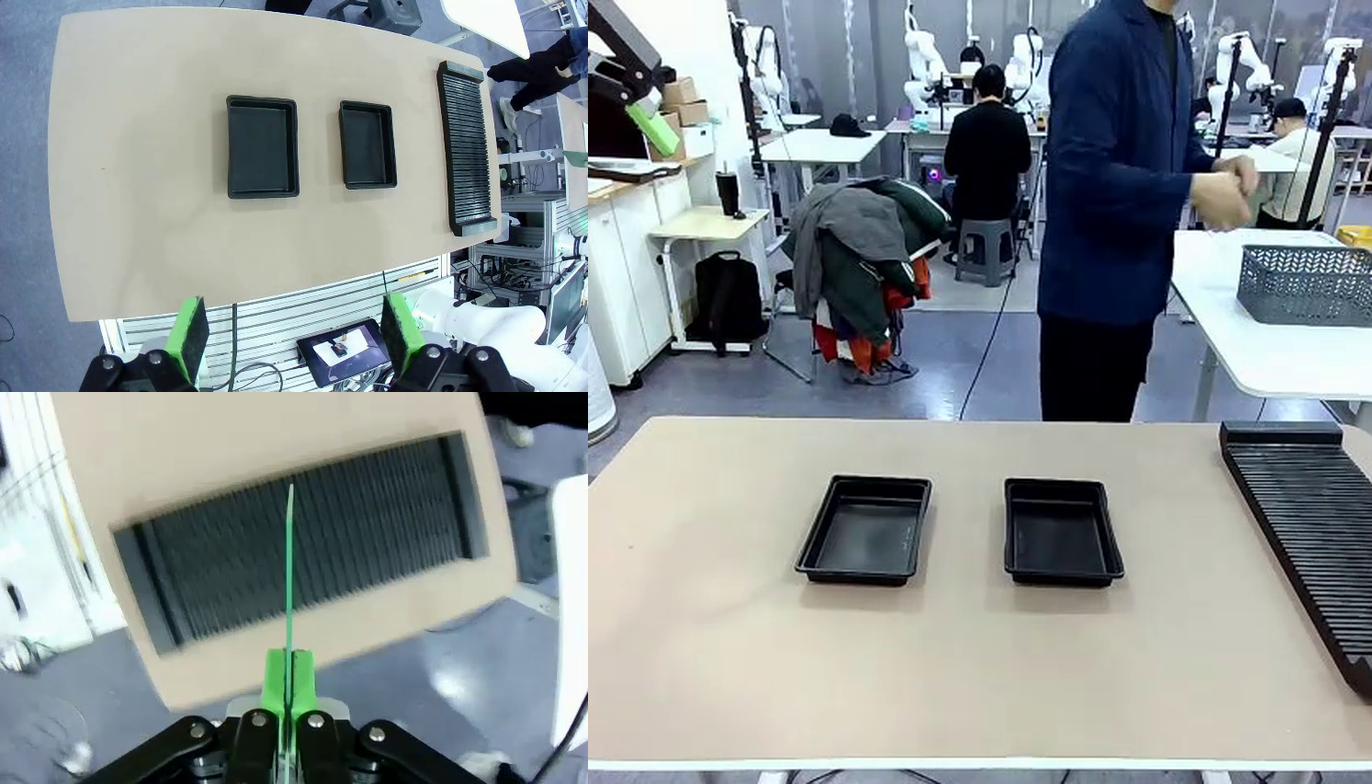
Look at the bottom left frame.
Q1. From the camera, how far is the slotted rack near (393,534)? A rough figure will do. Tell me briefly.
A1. 52 cm.

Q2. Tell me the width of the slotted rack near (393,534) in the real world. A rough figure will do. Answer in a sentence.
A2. I'd put it at 17 cm.

